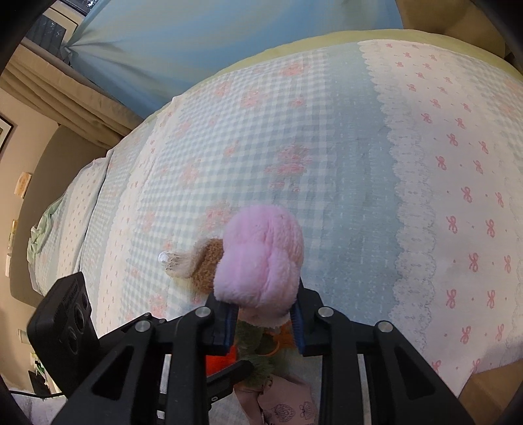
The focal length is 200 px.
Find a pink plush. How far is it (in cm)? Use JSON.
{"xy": [257, 276], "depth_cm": 8.3}
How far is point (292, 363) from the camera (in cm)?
13.3
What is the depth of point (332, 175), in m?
0.171
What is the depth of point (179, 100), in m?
0.441
